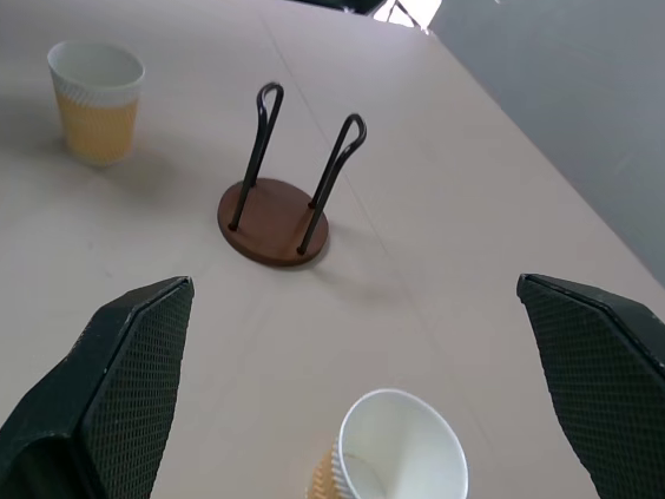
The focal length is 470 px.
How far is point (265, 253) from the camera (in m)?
0.400
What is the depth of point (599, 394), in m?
0.076
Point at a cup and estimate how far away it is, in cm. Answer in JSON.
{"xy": [104, 89], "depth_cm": 35.6}
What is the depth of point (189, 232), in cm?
39.5
